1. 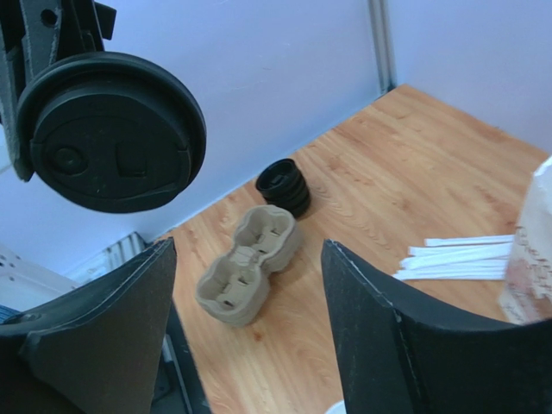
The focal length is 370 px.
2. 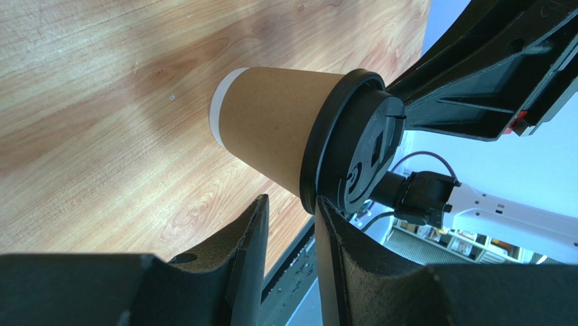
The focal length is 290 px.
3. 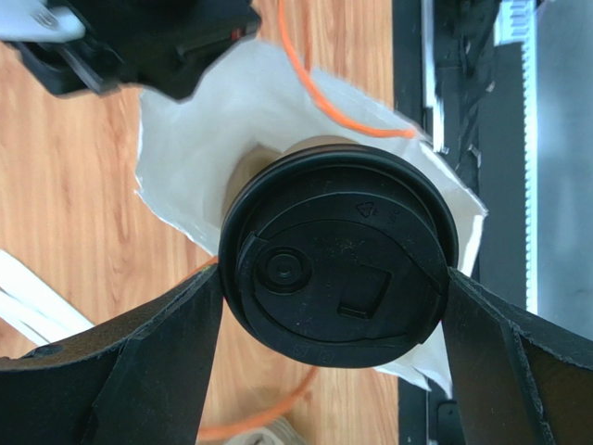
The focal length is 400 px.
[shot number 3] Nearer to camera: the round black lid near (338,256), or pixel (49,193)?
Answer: The round black lid near (338,256)
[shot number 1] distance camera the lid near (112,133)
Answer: About 163 millimeters
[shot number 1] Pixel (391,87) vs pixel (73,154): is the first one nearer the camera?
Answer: No
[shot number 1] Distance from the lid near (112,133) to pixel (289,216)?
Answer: About 493 millimeters
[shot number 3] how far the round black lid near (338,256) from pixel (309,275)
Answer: About 12 millimeters
